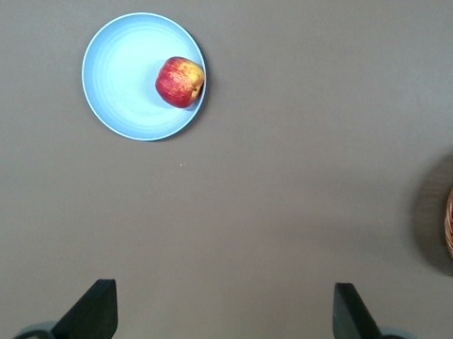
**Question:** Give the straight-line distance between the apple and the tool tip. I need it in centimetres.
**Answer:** around 43.0cm

